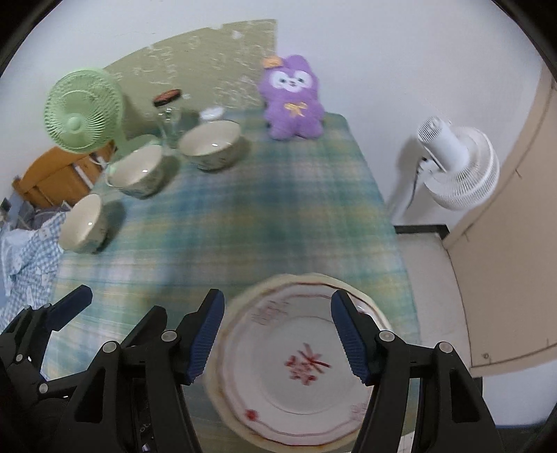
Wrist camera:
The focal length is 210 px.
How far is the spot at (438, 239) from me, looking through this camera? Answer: about 1.105 metres
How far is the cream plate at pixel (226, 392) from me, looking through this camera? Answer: about 0.168 metres
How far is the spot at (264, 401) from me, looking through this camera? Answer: about 0.176 metres
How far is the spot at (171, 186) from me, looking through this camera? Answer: about 0.390 metres
